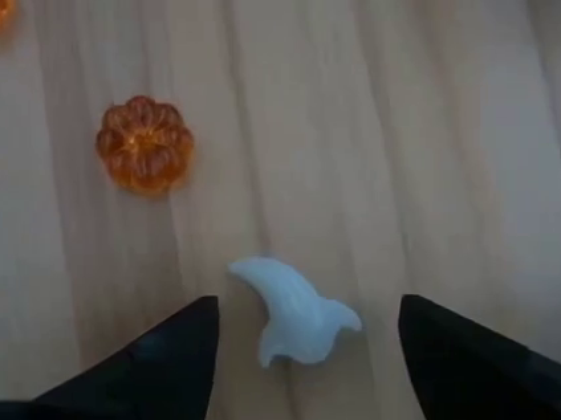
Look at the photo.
Distance between the white ghost at (x=293, y=319) and the orange pumpkin at (x=143, y=141) please
No need to be exact.
Answer:
6 centimetres.
Does the orange pumpkin have a width larger than 4 centimetres? (Y/N)
Answer:
N.
